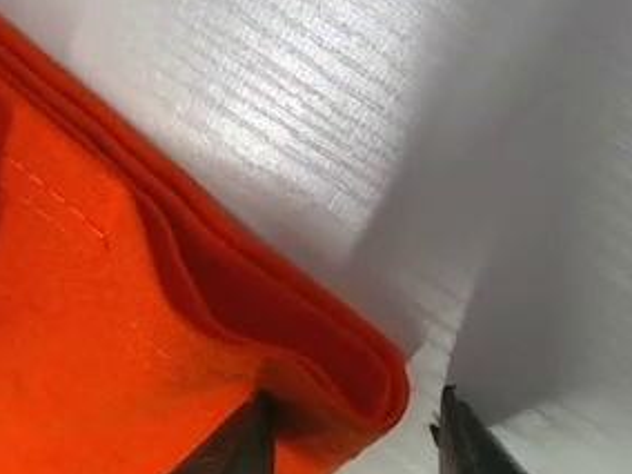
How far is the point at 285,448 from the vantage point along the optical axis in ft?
0.497

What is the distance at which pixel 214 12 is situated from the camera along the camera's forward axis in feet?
0.426

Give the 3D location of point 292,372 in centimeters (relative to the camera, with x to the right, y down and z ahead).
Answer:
(-0.4, 2.2, 14.0)

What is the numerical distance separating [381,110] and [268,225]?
28 millimetres

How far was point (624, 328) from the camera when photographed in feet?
0.436

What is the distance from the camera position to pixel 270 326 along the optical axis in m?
0.141

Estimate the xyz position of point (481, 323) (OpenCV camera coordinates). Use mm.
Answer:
(27, 14, 140)

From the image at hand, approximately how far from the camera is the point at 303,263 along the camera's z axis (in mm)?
145

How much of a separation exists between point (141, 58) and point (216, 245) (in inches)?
1.19

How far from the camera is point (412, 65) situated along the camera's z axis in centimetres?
12.4

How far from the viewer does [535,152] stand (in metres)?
0.125

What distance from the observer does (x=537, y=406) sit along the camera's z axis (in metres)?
0.145

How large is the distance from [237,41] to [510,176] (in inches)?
1.75

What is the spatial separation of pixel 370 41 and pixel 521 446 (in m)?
0.074

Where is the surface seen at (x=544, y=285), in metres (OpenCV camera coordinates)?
(0.036, 0.008, 0.134)

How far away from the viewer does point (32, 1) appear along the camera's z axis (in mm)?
138

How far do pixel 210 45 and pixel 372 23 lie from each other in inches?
0.98

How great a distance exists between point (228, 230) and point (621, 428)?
0.073m
